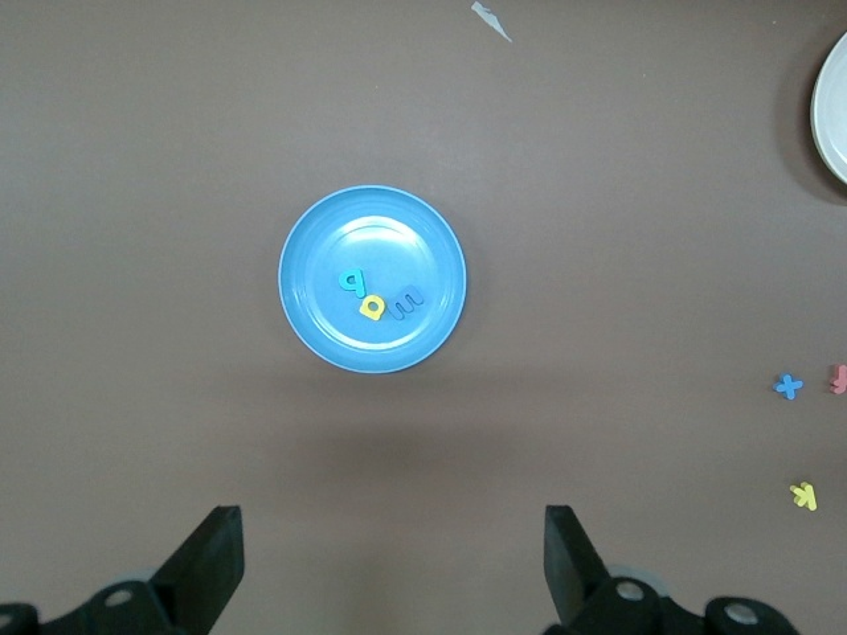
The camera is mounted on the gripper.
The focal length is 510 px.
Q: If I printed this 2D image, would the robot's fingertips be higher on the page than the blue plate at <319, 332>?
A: No.
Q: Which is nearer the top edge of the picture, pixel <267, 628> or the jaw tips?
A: The jaw tips.
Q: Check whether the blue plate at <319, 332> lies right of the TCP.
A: No.
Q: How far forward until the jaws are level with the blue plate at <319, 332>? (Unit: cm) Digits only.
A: 39.5
